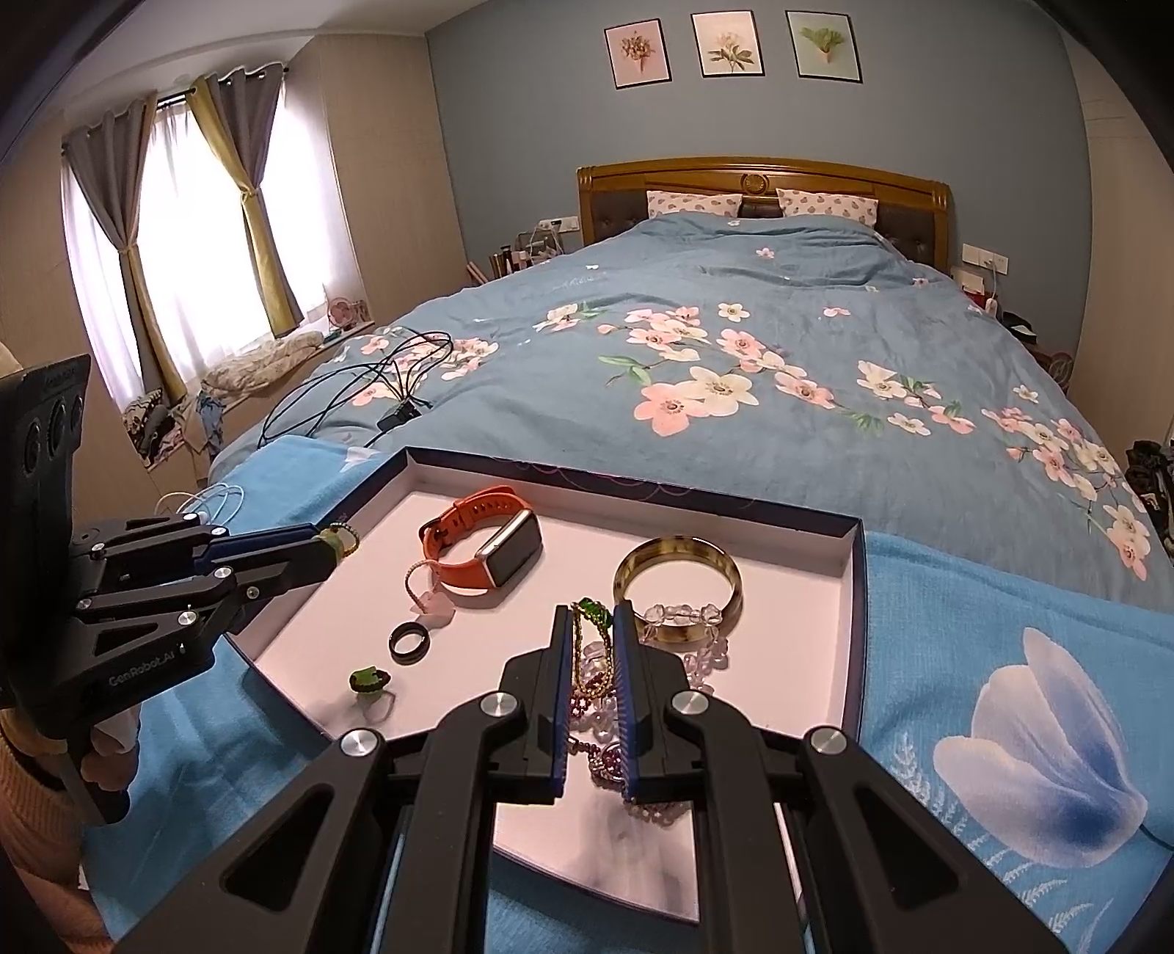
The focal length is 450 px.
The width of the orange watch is 6.1 cm.
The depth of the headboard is 119.6 cm.
